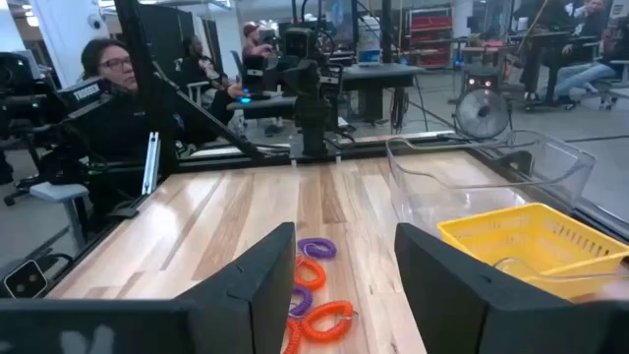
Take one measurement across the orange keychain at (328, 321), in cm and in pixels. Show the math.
Real size ≈ 5.1 cm
Endpoints: (302, 324), (351, 319)
Size in the image = √((351 - 302)² + (324 - 319)²) = 49 px
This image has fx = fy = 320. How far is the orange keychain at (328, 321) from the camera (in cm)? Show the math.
Distance = focal length × real size / size in the image = 320 × 5.1 / 49 = 33.3 cm
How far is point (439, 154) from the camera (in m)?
0.76
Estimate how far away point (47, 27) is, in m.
3.06
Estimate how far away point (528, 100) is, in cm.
395.9
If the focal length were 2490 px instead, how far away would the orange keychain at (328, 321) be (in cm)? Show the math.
Distance = focal length × real size / size in the image = 2490 × 5.1 / 49 = 259.2 cm
